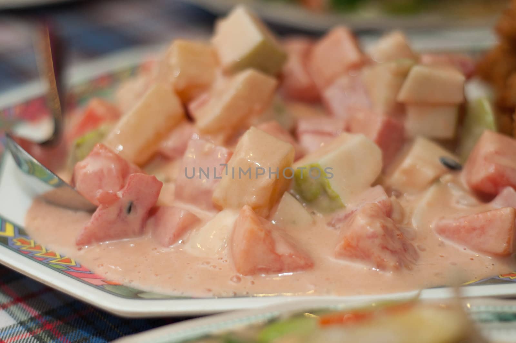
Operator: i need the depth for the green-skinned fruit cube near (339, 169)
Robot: The green-skinned fruit cube near (339, 169) sits about 26.3 cm away.
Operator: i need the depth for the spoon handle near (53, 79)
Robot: The spoon handle near (53, 79) sits about 35.3 cm away.
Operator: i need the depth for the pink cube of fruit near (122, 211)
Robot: The pink cube of fruit near (122, 211) sits about 25.6 cm away.
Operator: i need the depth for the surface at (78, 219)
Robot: The surface at (78, 219) sits about 27.3 cm away.
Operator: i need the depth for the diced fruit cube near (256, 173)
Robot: The diced fruit cube near (256, 173) sits about 25.3 cm away.
